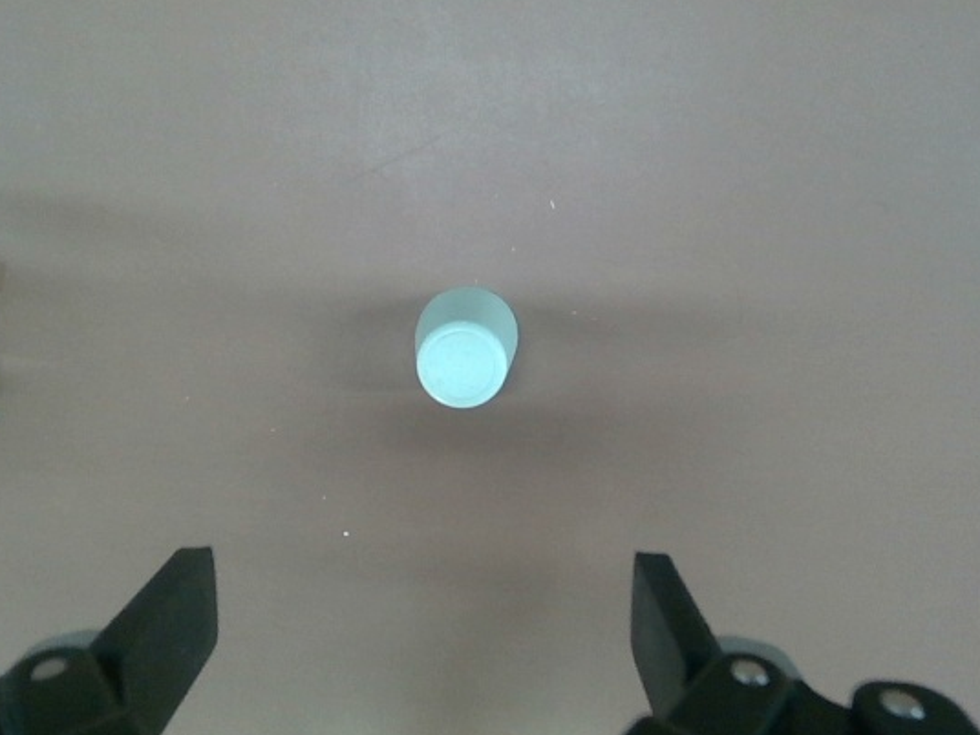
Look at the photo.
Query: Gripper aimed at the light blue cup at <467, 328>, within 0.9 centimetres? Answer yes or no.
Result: no
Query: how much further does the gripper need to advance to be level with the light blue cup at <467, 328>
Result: 0.276 metres
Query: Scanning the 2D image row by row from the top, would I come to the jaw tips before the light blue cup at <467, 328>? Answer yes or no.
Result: no
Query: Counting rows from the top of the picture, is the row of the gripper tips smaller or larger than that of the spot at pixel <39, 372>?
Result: larger
